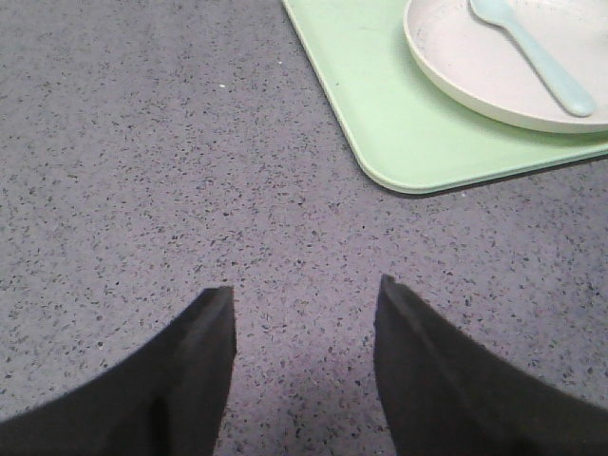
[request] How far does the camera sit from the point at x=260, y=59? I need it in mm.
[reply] 365 mm
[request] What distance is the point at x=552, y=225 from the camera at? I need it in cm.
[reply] 27.6 cm
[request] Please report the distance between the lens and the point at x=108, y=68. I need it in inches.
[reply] 13.9 in
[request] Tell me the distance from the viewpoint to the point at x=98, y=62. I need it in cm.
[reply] 35.7 cm
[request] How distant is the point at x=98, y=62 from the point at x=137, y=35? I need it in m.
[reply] 0.042 m
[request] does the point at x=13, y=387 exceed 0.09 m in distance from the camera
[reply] yes
